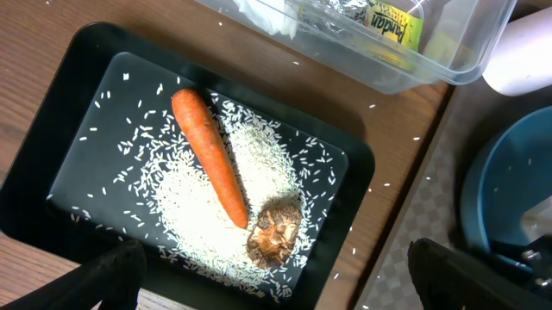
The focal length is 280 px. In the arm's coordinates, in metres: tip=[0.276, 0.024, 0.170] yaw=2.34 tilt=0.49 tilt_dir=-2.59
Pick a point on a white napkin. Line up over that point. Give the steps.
White napkin: pixel (280, 21)
Going straight down, the gripper lands at: (256, 193)
Gap right in the image ≈ 0.017 m
Gap up in the image ≈ 0.145 m
Image right, in the arm's axes = (cos(yaw), sin(yaw)) = (cos(2.34), sin(2.34)) = (-0.696, 0.718)
Image up, in the arm's axes = (-sin(yaw), cos(yaw)) = (-0.718, -0.696)
Move = gap right × image right + gap up × image up = 0.017 × (-0.696, 0.718) + 0.145 × (-0.718, -0.696) = (-0.116, -0.089) m
Goal = tip + move = (0.276, 0.024) + (-0.116, -0.089) = (0.160, -0.065) m
Length of the move = √((-0.116)² + (-0.089)²) = 0.146 m
Lined up before the move (within 0.02 m)? 0.146 ≥ 0.02, so no
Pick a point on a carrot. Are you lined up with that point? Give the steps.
Carrot: pixel (192, 115)
Going straight down, the gripper lands at: (256, 193)
Gap right in the image ≈ -0.056 m
Gap up in the image ≈ 0.070 m
Image right, in the arm's axes = (cos(yaw), sin(yaw)) = (cos(2.34), sin(2.34)) = (-0.696, 0.718)
Image up, in the arm's axes = (-sin(yaw), cos(yaw)) = (-0.718, -0.696)
Move = gap right × image right + gap up × image up = -0.056 × (-0.696, 0.718) + 0.070 × (-0.718, -0.696) = (-0.011, -0.089) m
Goal = tip + move = (0.276, 0.024) + (-0.011, -0.089) = (0.265, -0.065) m
Length of the move = √((-0.011)² + (-0.089)²) = 0.090 m
Lined up (within 0.02 m)? 0.090 ≥ 0.02, so no
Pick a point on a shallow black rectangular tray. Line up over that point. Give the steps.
Shallow black rectangular tray: pixel (31, 224)
Going straight down, the gripper lands at: (256, 193)
Gap right in the image ≈ -0.198 m
Gap up in the image ≈ -0.026 m
Image right, in the arm's axes = (cos(yaw), sin(yaw)) = (cos(2.34), sin(2.34)) = (-0.696, 0.718)
Image up, in the arm's axes = (-sin(yaw), cos(yaw)) = (-0.718, -0.696)
Move = gap right × image right + gap up × image up = -0.198 × (-0.696, 0.718) + (-0.026) × (-0.718, -0.696) = (0.156, -0.124) m
Goal = tip + move = (0.276, 0.024) + (0.156, -0.124) = (0.432, -0.100) m
Length of the move = √(0.156² + (-0.124)²) = 0.199 m
Lined up before the move (within 0.02 m)? 0.199 ≥ 0.02, so no
